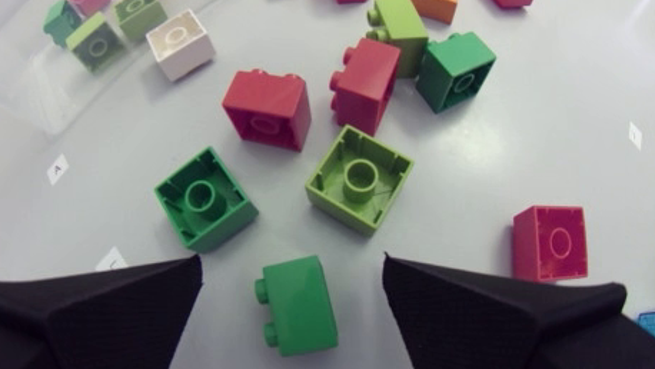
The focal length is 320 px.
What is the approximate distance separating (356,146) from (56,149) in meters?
0.193

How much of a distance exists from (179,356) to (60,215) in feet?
0.369

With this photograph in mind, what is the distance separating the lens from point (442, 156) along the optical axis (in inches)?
5.84

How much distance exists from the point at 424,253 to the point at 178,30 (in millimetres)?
175

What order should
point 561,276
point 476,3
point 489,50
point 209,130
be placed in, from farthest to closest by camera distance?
point 476,3, point 209,130, point 489,50, point 561,276

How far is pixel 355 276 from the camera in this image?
0.132 meters

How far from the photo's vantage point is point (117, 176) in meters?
0.151

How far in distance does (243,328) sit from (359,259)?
0.057 meters

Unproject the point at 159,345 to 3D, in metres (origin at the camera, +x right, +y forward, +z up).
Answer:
(-0.044, 0.071, -0.044)

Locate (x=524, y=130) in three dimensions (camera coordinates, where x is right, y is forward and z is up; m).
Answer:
(0.108, 0.152, 0.028)

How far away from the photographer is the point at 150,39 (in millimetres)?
154

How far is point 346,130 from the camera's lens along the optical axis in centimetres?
12.9

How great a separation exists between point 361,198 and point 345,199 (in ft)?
0.037

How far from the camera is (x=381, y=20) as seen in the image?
14.3cm

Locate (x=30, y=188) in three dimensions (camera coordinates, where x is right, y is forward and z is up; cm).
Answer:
(-19.9, 15.1, -0.3)

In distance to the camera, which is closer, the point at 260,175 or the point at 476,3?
the point at 260,175

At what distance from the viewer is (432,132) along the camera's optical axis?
0.502 ft

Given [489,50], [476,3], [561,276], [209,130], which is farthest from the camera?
[476,3]

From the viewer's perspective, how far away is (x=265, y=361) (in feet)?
0.395

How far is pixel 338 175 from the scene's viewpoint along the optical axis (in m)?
0.139

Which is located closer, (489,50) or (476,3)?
(489,50)

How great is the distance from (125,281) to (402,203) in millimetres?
114

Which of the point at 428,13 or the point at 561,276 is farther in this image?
the point at 428,13
